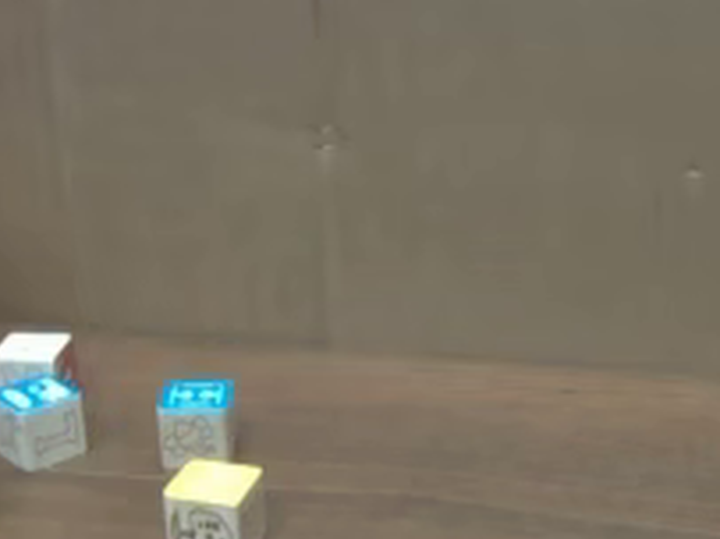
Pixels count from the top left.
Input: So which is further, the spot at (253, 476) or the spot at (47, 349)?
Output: The spot at (47, 349)
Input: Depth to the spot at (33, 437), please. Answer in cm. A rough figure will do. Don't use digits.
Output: Fifty-three centimetres
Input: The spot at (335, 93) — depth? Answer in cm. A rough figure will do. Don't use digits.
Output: Sixty-one centimetres
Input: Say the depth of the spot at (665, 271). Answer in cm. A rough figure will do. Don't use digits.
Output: Sixty centimetres
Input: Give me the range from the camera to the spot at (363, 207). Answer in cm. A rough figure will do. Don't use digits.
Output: Sixty-three centimetres
